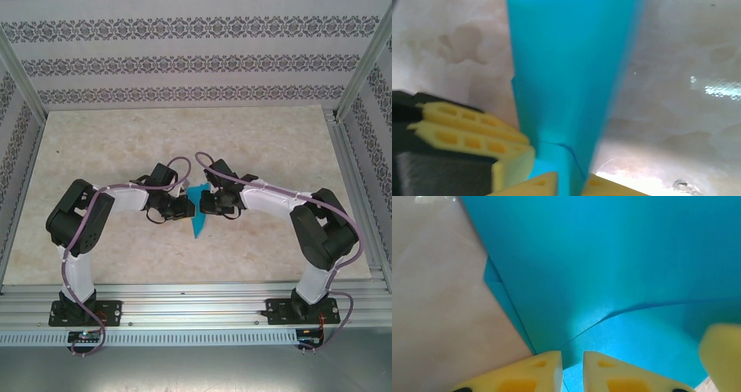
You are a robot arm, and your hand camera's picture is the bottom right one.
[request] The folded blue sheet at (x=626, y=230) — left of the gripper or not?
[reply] No
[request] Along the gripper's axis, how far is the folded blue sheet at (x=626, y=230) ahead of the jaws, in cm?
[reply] 2.0 cm
